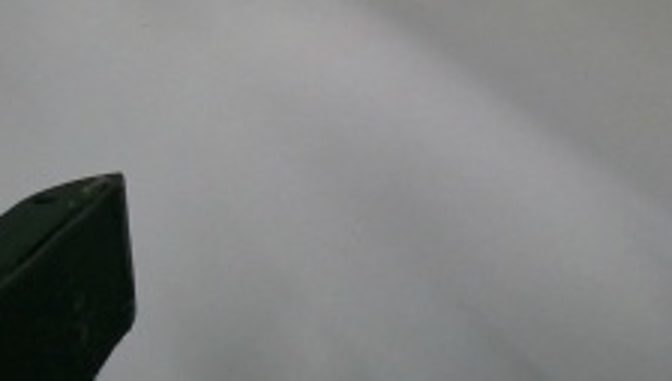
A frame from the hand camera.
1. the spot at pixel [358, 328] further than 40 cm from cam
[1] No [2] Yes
1
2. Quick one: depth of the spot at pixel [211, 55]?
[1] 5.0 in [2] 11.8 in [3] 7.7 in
3
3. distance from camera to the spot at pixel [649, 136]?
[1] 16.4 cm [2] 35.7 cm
1
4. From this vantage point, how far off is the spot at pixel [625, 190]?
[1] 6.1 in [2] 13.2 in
1
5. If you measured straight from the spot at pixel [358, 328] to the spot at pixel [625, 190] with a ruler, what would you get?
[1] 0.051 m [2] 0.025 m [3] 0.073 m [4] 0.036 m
3
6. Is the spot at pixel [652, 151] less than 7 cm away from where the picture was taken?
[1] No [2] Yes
1
